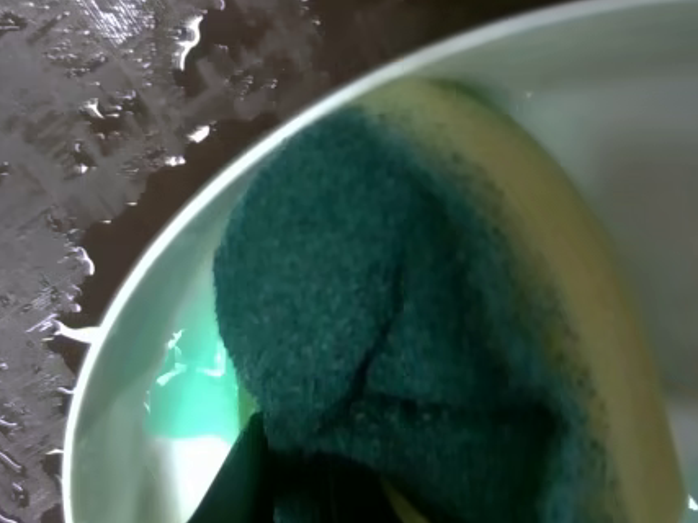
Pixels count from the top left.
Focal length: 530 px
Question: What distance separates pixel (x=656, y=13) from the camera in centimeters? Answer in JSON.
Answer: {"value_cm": 8.0}

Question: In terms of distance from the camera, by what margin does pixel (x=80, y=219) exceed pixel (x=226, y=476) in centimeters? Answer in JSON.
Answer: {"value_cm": 2.3}

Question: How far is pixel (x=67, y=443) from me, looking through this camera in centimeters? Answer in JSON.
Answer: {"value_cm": 10.5}

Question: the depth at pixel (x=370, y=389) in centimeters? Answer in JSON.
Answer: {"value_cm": 8.0}

